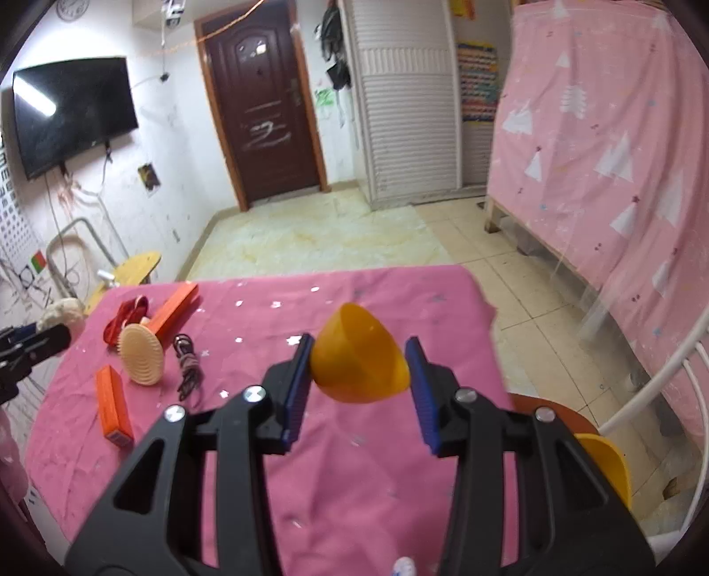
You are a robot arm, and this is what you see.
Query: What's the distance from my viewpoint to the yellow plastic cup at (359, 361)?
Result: That's 8.9 cm.
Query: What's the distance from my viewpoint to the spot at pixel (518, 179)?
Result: That's 117.5 cm.
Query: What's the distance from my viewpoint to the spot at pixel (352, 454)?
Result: That's 14.4 cm.
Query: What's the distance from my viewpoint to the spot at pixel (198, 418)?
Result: That's 6.7 cm.
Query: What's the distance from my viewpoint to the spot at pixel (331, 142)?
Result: That's 218.9 cm.
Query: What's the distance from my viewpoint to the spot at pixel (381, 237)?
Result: That's 172.2 cm.
